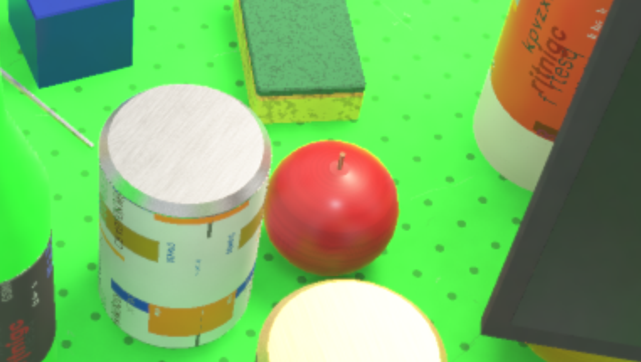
the surface at 143,199 camera depth (cm): 56
closer one (the surface at 550,352, the surface at 601,339): surface at 601,339
sensor-to-surface at 259,66 distance (cm): 72
the surface at 170,21 z distance from camera (cm): 78
the surface at 64,113 depth estimate (cm): 72
straight-line distance the surface at 143,199 to the surface at 170,21 (cm): 24
lens-to-surface at 460,172 distance (cm): 73
